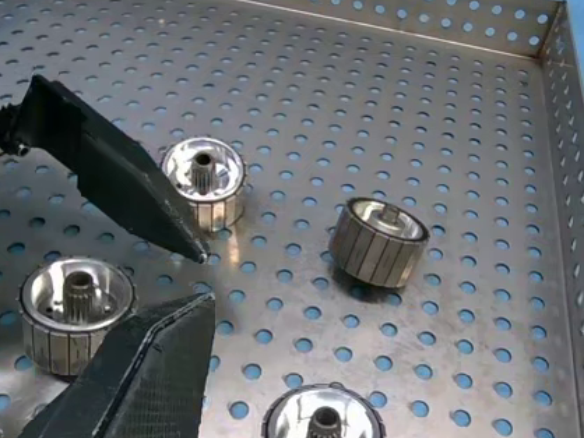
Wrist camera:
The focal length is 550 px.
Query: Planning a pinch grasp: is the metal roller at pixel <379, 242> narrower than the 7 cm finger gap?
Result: yes
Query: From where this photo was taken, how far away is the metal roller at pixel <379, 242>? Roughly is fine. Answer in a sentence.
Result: The camera sees the metal roller at pixel <379, 242> at a depth of 20 cm.
